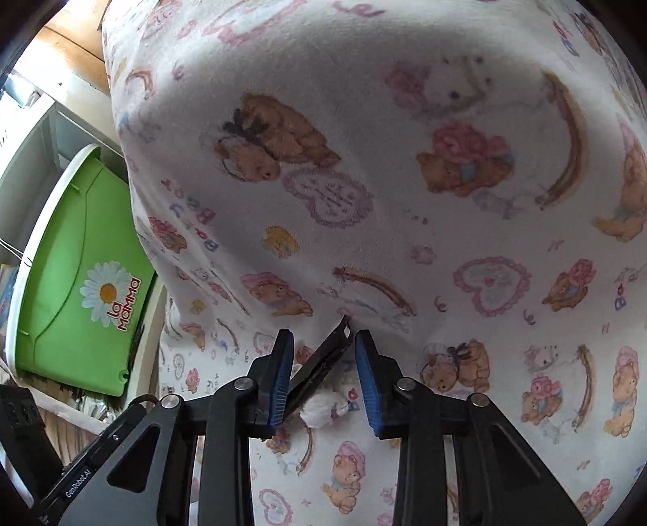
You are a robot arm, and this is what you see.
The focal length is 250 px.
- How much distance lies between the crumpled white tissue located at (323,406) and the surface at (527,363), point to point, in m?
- 0.108 metres
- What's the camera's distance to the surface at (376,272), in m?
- 0.096 metres
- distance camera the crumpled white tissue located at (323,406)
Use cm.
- 12.0 centimetres
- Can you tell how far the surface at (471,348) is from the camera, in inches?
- 4.0 inches
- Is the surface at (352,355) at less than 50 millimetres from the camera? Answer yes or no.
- no
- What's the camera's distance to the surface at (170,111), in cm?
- 5.0 centimetres
